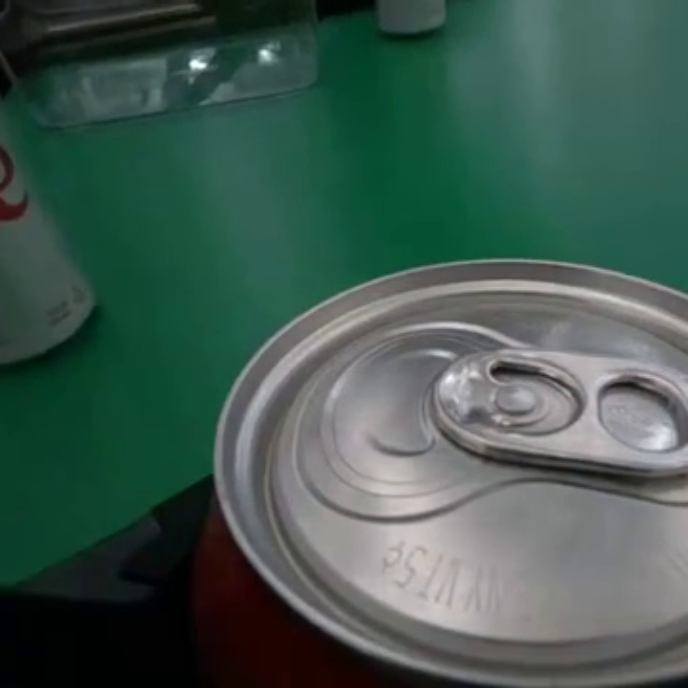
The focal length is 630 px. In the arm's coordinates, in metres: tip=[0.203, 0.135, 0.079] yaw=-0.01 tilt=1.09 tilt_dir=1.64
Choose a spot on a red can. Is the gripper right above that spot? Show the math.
Red can: at (528, 480)
Where the gripper would land: (478, 451)
Error right in the picture: about 0.005 m
Error up in the picture: about -0.026 m
Picture right, in the arm's axes = (cos(yaw), sin(yaw)) = (cos(-0.01), sin(-0.01)) = (1.000, -0.010)
Picture up, in the arm's axes = (-sin(yaw), cos(yaw)) = (0.010, 1.000)
Move = error right * picture right + error up * picture up = 0.005 * (1.000, -0.010) + (-0.026) * (0.010, 1.000) = (0.005, -0.026) m
Target = tip + move = (0.203, 0.135) + (0.005, -0.026) = (0.208, 0.109) m
Distance to move = sqrt(0.005^2 + (-0.026)^2) = 0.026 m
Lined up (within 0.02 m)? 0.026 >= 0.02, so no
